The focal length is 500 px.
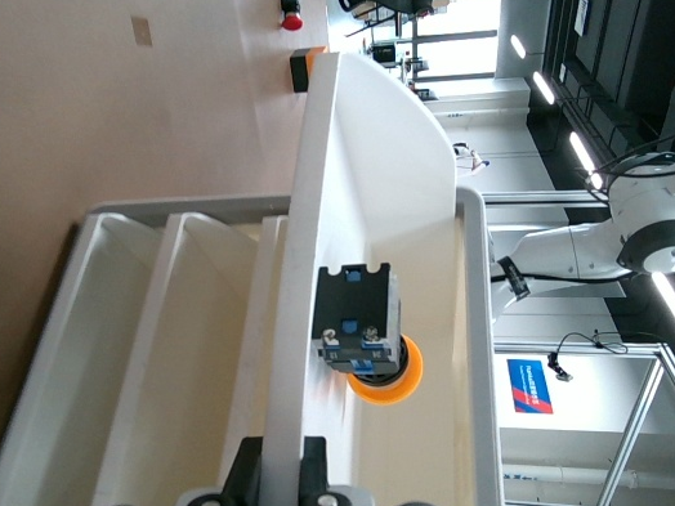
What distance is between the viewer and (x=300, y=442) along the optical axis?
144mm

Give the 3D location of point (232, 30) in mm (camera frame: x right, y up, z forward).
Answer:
(-142, 300, 678)

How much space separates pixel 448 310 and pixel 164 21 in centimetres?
39.4

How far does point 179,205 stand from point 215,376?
0.405ft

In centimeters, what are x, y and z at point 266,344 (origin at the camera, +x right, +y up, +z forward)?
(-4.3, -5.4, 29.2)

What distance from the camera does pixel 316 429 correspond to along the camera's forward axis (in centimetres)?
21.1

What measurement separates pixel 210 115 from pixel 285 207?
1.032 ft

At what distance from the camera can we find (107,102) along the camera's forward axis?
0.394 metres

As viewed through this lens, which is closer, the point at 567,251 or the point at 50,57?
the point at 50,57

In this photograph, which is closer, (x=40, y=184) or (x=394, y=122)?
(x=394, y=122)

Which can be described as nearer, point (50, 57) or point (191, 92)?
point (50, 57)

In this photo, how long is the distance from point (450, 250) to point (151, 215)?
0.683 feet

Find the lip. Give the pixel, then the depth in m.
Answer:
(286, 348), 0.160 m

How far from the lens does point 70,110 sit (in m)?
0.350

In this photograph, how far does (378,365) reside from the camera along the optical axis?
221 mm

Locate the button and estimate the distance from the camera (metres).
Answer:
[361,335], 0.201 metres

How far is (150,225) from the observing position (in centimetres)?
35.5

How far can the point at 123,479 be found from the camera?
0.263 m

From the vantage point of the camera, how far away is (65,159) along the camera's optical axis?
1.127 feet
